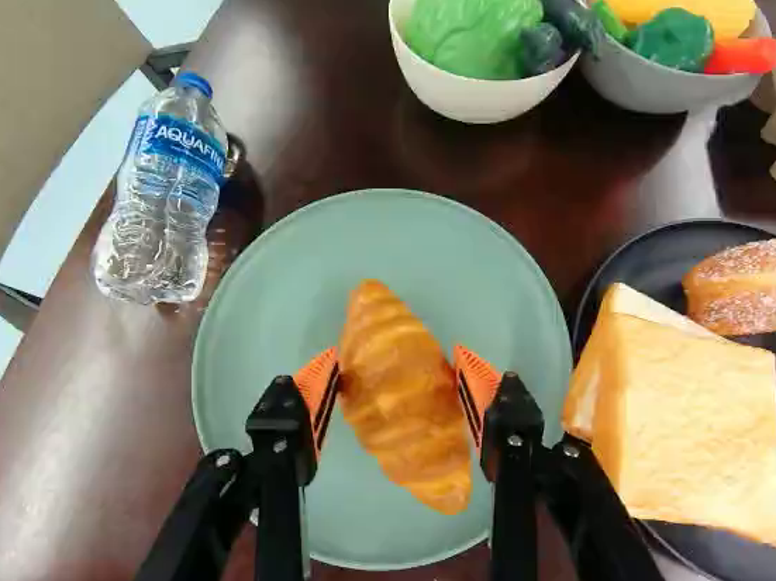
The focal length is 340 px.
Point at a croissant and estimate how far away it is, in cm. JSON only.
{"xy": [403, 400], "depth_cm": 17.5}
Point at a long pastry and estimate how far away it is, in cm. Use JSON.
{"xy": [769, 286], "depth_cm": 20.5}
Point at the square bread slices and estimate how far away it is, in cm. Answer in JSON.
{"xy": [692, 432], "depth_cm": 18.3}
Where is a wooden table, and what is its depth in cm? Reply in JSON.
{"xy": [320, 66], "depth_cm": 34.3}
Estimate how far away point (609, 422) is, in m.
0.185
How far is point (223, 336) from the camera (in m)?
0.235
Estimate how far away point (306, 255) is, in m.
0.260
